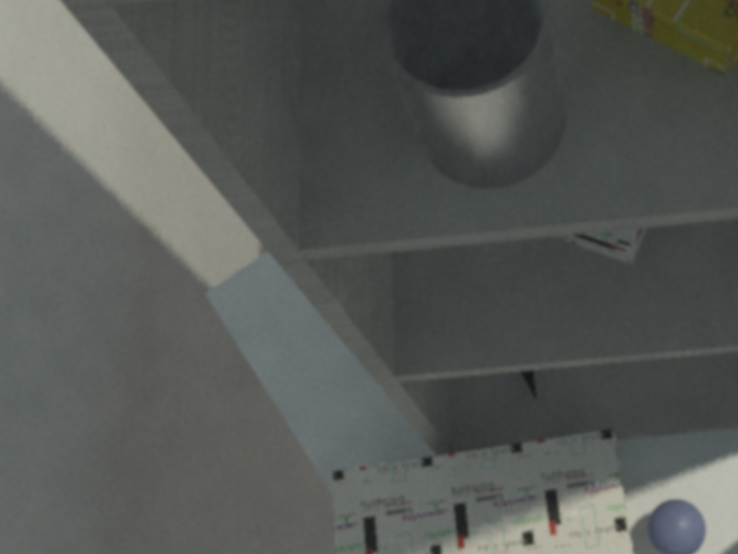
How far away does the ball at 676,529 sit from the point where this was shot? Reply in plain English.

The ball at 676,529 lies at roughly 88.6 centimetres from the camera.

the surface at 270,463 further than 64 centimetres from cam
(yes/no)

yes

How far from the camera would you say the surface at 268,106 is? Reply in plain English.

The surface at 268,106 sits 53.9 centimetres from the camera.

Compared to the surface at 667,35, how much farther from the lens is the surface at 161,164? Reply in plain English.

The difference in camera distance, the surface at 161,164 minus the surface at 667,35, is 58.0 centimetres.

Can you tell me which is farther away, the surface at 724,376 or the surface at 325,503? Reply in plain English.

Between the surface at 724,376 and the surface at 325,503, the more distant from the lens is the surface at 325,503.

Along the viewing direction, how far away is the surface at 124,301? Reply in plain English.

The distance between the lens and the surface at 124,301 is 104.3 centimetres.

